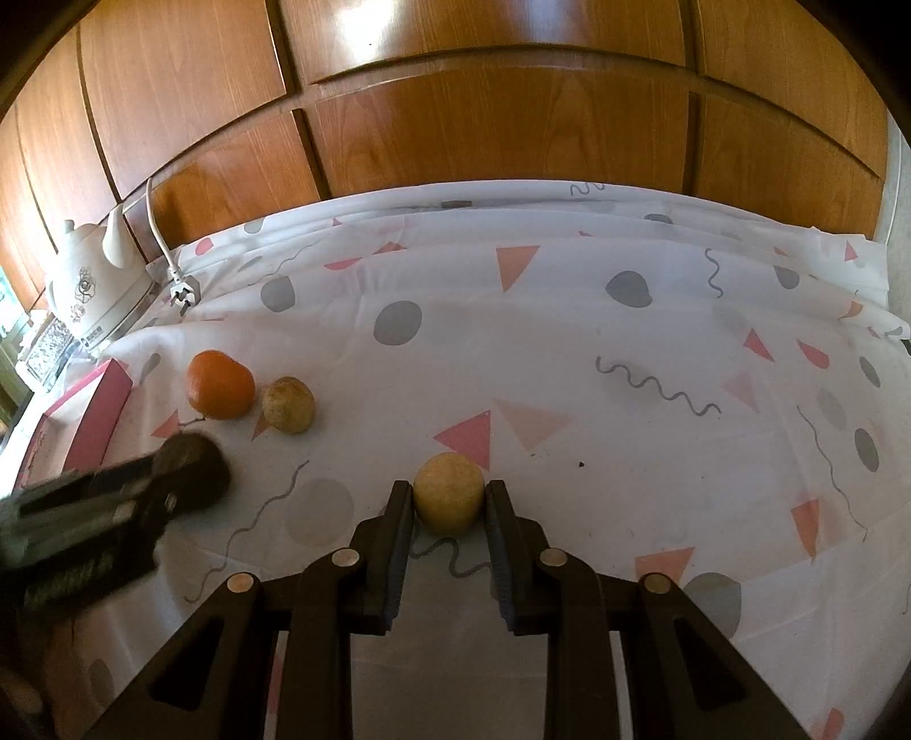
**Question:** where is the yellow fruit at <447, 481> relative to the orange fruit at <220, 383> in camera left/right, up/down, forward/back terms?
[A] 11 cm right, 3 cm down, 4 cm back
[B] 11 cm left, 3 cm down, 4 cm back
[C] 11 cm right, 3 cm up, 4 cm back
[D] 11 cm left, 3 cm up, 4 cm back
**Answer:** [A] 11 cm right, 3 cm down, 4 cm back

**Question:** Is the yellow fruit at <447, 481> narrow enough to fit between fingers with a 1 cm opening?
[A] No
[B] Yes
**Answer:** [A] No

